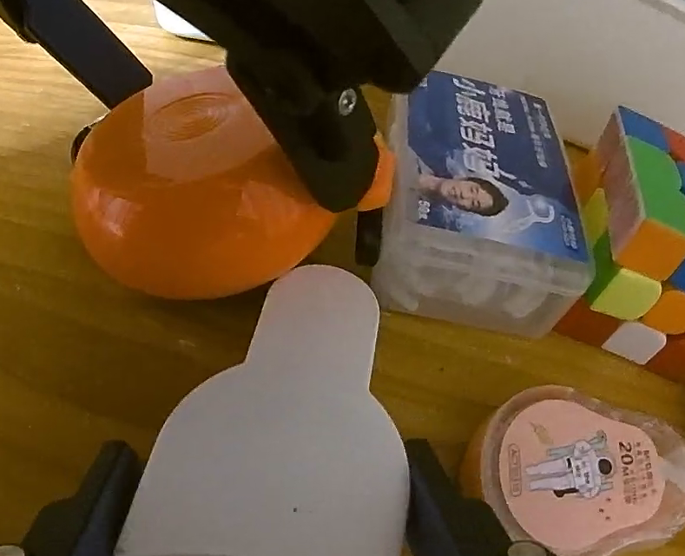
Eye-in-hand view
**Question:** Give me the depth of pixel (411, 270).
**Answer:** 0.139 meters

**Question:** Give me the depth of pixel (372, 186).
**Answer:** 0.127 meters

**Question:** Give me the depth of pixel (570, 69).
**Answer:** 0.189 meters

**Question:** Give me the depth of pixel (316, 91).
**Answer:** 0.081 meters

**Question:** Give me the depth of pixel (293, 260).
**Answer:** 0.130 meters

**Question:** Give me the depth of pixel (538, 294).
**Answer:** 0.139 meters

